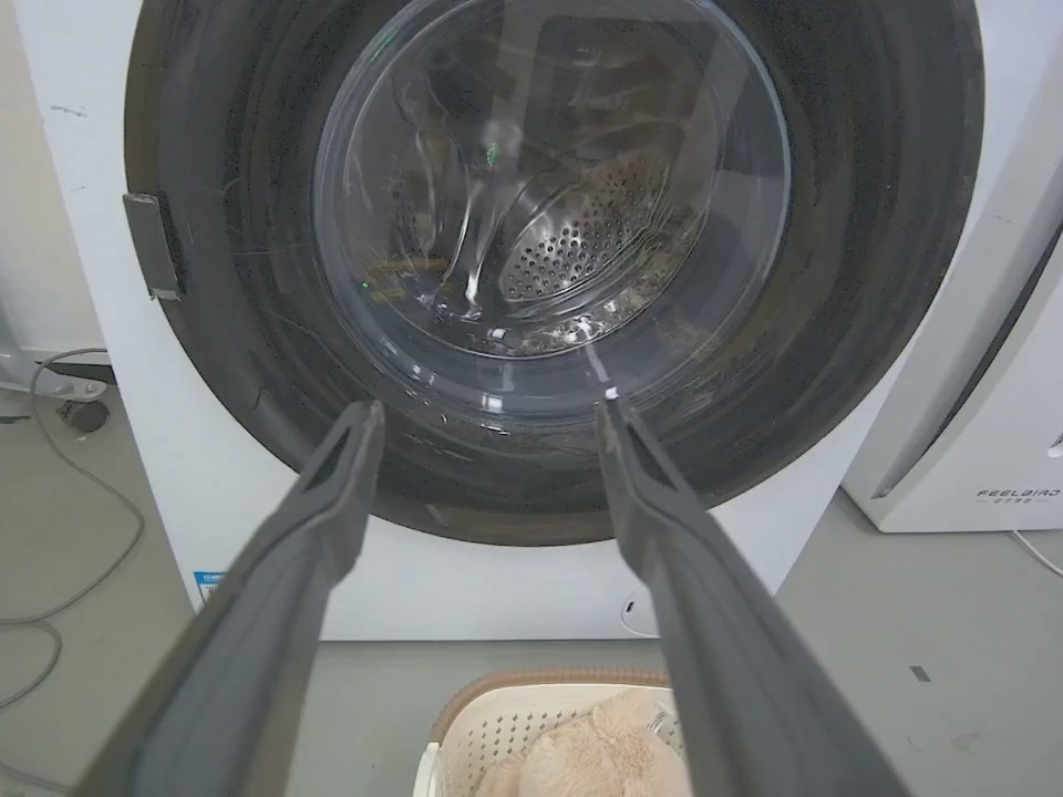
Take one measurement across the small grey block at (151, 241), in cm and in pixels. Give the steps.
Actual size ≈ 6.2 cm
Opposite edges: (141, 193), (164, 301)
Apparent size = √((164 - 141)² + (301 - 193)²) = 110 px
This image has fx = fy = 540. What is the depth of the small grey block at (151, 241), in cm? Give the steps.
Distance = focal length × actual size / apparent size = 540 × 6.2 / 110 = 30.4 cm
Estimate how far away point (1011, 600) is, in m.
0.725
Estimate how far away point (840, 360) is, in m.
0.366
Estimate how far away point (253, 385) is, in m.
0.369
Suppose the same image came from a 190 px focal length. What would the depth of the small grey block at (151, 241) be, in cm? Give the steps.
Distance = focal length × actual size / apparent size = 190 × 6.2 / 110 = 10.7 cm
